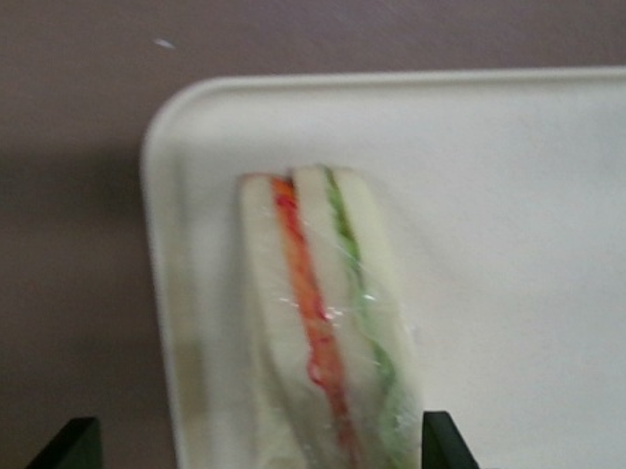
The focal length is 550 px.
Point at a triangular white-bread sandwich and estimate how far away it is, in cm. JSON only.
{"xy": [333, 364], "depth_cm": 17.3}
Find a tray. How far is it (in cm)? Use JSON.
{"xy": [588, 220], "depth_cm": 24.2}
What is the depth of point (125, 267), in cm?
22.7
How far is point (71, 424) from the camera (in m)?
0.138
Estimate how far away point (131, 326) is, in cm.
23.3
